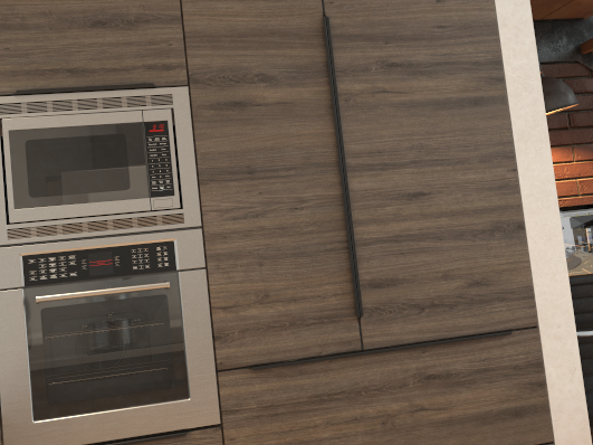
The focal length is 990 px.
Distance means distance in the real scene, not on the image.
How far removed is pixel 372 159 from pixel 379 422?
80 cm

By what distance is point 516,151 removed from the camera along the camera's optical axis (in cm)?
322

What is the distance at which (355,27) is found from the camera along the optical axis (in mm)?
3126

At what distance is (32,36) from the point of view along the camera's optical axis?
2888mm

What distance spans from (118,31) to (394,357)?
1291 millimetres

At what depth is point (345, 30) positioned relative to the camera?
123 inches

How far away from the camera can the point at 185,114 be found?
9.76ft

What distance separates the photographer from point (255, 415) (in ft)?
9.68

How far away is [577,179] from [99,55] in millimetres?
2722

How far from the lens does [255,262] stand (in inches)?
118

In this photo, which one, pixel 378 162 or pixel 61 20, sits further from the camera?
pixel 378 162

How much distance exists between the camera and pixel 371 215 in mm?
3087

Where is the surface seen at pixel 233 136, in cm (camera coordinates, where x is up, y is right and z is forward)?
(26, -19, 300)

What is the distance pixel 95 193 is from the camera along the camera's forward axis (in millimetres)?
4023

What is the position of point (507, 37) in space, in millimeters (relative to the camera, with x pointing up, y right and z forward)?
(617, 706, 3253)

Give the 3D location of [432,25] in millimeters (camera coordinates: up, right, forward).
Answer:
(644, 445, 3190)

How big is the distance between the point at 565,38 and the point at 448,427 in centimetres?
248

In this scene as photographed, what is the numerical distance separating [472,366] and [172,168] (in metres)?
1.12

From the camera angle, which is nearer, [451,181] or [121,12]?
[121,12]

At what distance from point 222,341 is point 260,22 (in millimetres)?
978
